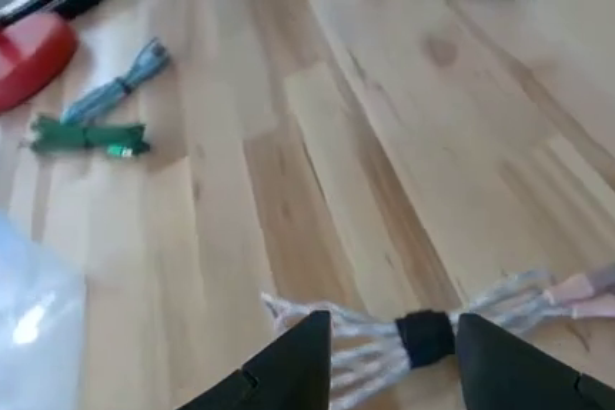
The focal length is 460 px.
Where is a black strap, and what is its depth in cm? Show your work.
Pixel: (423, 327)
Edges: (419, 311), (436, 362)
Apparent size = sqrt((436 - 419)**2 + (362 - 311)**2) = 54 px
Physical size ~ 2.3 cm
Depth = focal length * physical size / apparent size = 460 * 2.3 / 54 = 19.6 cm
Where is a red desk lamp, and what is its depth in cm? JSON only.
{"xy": [23, 55], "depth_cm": 50.9}
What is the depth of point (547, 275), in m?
0.21
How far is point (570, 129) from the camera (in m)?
0.25
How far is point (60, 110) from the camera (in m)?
0.47
